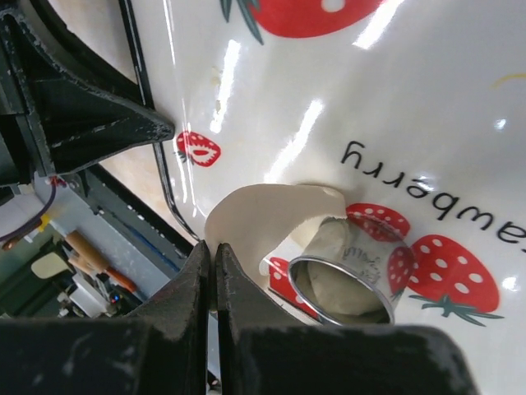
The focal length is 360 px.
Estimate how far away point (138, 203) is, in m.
0.435
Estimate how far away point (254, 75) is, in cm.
16.9
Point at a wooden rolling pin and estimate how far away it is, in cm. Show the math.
Position in the image: (87, 251)
Edges: (69, 234), (131, 292)
Apparent span = sqrt((131 - 69)^2 + (292 - 234)^2) = 85 px
True span ≈ 17.7 cm
Distance = focal length * true span / apparent span = 360 * 17.7 / 85 = 75.0 cm
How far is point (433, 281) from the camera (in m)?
0.187
